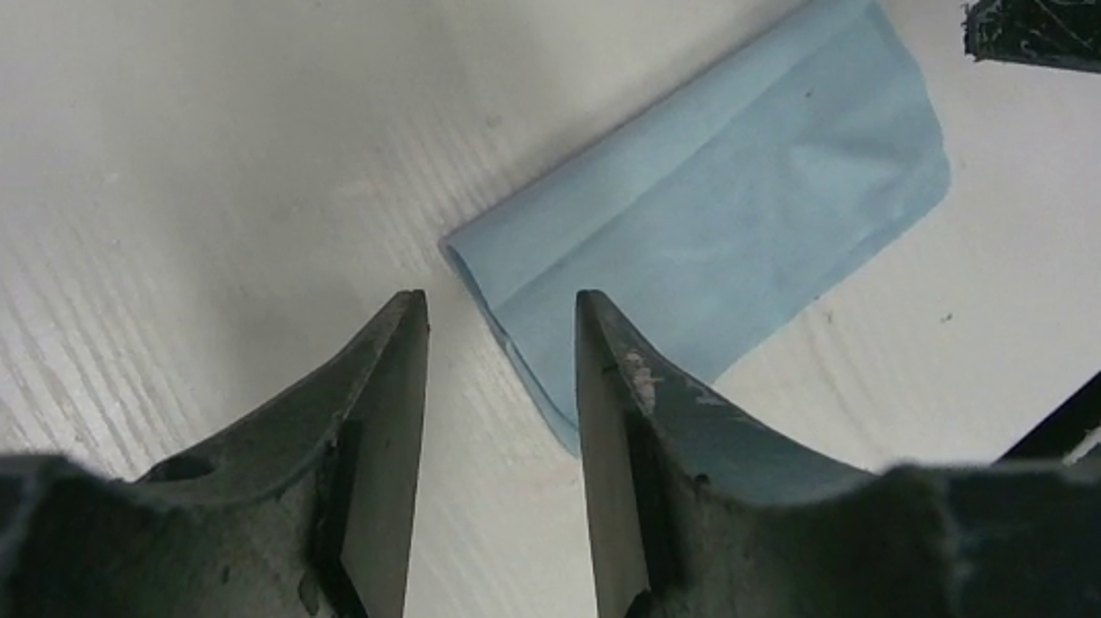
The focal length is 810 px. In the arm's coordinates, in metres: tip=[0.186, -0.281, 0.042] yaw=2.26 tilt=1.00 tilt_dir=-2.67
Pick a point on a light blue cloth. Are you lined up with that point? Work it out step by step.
Light blue cloth: at (726, 207)
Spot straight below the gripper: (453, 302)
Gap right in the image ~ 0.069 m
Gap up in the image ~ 0.022 m
Image right, in the arm's axes = (cos(yaw), sin(yaw)) = (cos(2.26), sin(2.26)) = (-0.636, 0.772)
Image up, in the arm's axes = (-sin(yaw), cos(yaw)) = (-0.772, -0.636)
Move = gap right * image right + gap up * image up = 0.069 * (-0.636, 0.772) + 0.022 * (-0.772, -0.636) = (-0.061, 0.039) m
Goal = tip + move = (0.186, -0.281) + (-0.061, 0.039) = (0.125, -0.242) m
Length of the move = sqrt((-0.061)**2 + 0.039**2) = 0.072 m
Lined up (within 0.02 m)? 0.072 >= 0.02, so no
